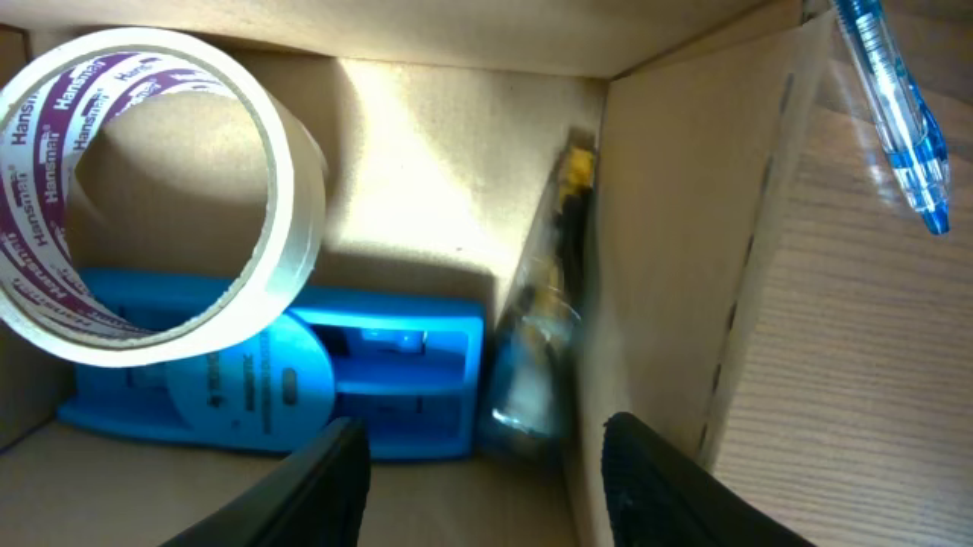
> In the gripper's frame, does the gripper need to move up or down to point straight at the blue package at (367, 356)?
down
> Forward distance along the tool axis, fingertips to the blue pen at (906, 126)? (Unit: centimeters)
8.5 centimeters
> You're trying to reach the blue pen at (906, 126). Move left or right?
right
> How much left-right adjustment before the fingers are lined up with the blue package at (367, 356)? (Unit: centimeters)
3.7 centimeters left
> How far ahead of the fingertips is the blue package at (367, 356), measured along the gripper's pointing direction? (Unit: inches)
2.4 inches
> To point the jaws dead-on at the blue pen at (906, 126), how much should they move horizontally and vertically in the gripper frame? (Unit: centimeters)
13.1 centimeters right, 4.9 centimeters up
